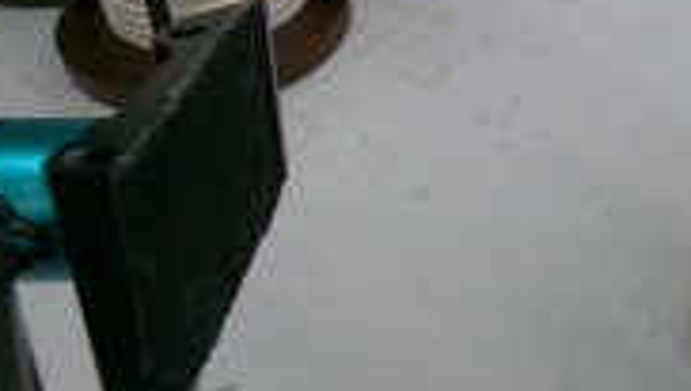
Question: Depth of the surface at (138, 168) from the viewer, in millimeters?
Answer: Depth: 75 mm.

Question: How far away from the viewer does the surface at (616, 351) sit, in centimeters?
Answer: The camera is 20.4 cm from the surface at (616, 351).

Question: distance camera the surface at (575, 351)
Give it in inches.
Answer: Looks like 8.1 in.

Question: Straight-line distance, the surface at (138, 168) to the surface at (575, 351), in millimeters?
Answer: They're about 156 mm apart.

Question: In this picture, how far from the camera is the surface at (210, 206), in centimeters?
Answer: 8.9 cm from the camera.

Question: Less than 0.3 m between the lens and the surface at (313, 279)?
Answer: yes

